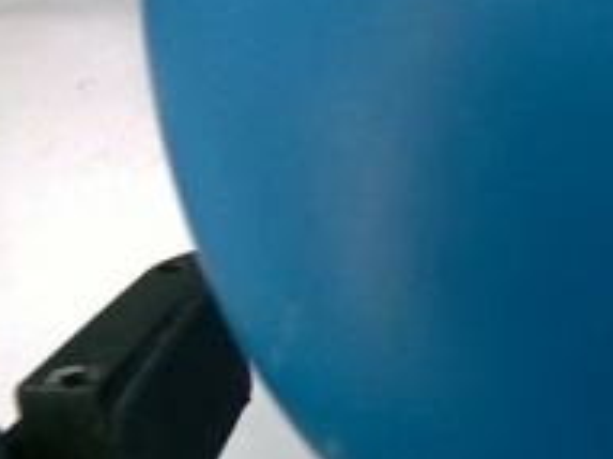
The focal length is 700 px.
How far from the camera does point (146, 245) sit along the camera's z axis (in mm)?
257

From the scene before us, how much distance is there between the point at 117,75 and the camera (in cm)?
34.0

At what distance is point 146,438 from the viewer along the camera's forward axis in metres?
0.07

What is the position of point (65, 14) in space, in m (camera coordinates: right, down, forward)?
(-0.121, -0.111, 0.394)

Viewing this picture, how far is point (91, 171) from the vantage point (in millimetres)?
293

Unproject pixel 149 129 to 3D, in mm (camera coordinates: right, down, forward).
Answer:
(-62, -41, 306)

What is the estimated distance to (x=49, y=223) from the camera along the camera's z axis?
276mm

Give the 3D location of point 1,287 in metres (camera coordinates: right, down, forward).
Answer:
(-0.099, 0.020, 0.257)

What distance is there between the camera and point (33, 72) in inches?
14.02

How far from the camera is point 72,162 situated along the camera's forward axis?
300 millimetres

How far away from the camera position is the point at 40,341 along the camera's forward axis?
0.774 ft

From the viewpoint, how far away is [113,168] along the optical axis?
29.2 cm
